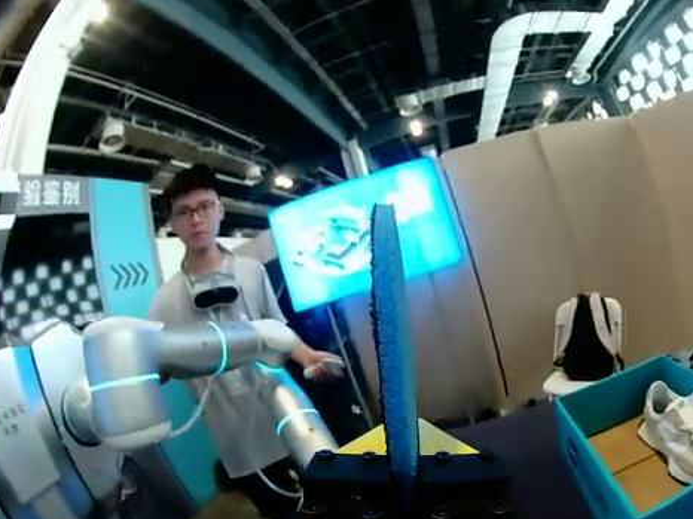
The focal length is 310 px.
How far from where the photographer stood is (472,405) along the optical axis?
1809 mm

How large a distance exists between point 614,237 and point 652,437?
64.95 inches

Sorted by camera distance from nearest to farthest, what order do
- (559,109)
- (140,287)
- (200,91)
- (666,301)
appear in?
1. (666,301)
2. (140,287)
3. (200,91)
4. (559,109)

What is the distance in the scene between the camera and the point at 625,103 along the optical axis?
363.3 cm

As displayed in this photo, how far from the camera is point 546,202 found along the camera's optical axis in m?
1.60

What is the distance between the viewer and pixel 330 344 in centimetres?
206.5

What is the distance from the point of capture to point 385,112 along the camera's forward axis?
20.019ft

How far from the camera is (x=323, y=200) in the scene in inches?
72.39

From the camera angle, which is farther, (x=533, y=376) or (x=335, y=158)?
(x=335, y=158)

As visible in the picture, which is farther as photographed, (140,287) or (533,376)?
(140,287)

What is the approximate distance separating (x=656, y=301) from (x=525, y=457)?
1839 mm

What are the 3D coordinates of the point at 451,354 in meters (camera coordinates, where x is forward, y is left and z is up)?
(1.848, -0.661, -0.603)

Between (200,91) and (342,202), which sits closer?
(342,202)

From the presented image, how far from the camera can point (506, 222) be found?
1703mm

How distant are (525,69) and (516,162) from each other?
508.2 centimetres

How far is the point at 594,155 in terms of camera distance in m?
1.46

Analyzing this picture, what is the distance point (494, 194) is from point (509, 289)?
594mm

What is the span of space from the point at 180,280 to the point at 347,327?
1.44 m

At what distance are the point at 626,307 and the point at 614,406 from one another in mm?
1551

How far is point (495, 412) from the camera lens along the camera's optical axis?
5.746 feet

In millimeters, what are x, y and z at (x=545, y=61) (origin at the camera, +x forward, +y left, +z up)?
(4368, -3543, 4154)

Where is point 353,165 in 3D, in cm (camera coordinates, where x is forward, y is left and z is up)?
(619.2, -8.3, 190.4)

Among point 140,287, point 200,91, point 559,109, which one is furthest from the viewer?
point 559,109
